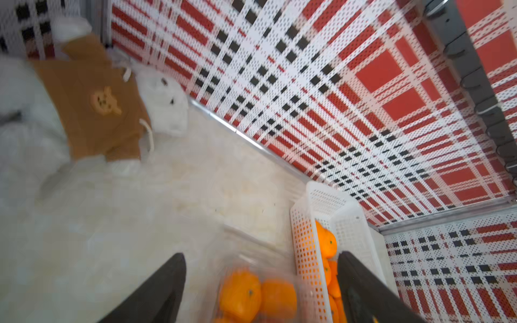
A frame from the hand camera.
The gap from the gripper tips to the orange at (239, 295) is around 10.0 inches.
